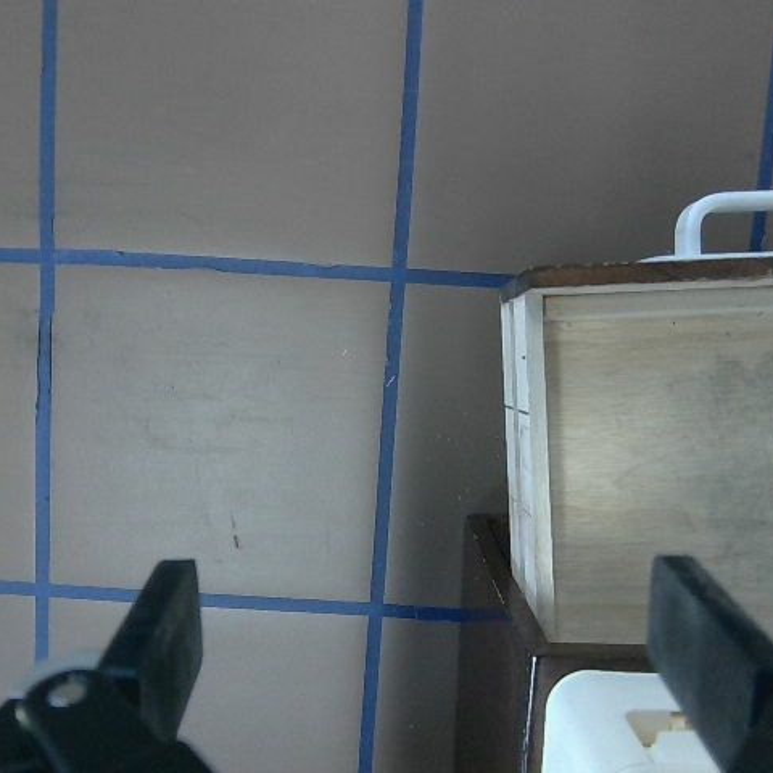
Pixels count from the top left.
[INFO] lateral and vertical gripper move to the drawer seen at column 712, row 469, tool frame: Right 16 centimeters; down 5 centimeters
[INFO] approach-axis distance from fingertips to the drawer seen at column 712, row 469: 23 centimeters
